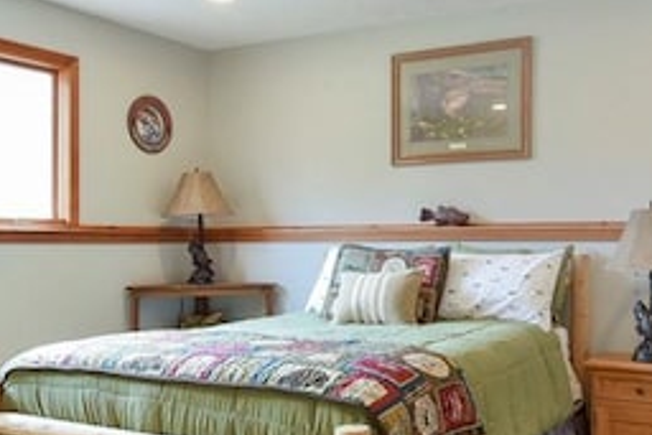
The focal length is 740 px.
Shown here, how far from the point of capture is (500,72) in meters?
3.84

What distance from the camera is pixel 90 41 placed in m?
4.22

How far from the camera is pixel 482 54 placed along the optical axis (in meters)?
3.89

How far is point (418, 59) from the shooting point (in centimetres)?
412

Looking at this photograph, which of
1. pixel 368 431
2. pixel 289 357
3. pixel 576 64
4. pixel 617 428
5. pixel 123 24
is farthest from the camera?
pixel 123 24

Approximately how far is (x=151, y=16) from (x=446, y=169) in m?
1.84

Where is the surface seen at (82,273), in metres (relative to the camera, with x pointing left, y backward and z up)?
(1.28, -4.13, -0.30)

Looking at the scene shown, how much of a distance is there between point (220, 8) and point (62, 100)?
975 millimetres

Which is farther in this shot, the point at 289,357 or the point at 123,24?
the point at 123,24

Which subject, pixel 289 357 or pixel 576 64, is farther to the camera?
pixel 576 64

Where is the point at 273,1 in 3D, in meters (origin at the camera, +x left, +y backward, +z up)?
(0.26, -3.89, 1.13)

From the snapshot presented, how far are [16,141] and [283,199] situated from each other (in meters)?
1.51

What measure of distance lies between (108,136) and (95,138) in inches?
3.7

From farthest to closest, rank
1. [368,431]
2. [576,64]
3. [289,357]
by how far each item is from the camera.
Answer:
[576,64], [289,357], [368,431]

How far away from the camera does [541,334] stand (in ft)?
9.97

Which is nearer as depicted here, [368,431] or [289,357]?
[368,431]

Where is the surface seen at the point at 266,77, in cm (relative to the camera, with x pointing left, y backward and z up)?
(36, -474, 89)

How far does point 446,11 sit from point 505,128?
73 cm

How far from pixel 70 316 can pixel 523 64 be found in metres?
2.72

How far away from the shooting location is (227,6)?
3.98 metres

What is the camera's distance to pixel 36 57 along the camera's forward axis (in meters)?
3.97

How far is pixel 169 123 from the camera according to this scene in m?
4.70

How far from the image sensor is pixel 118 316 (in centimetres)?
432
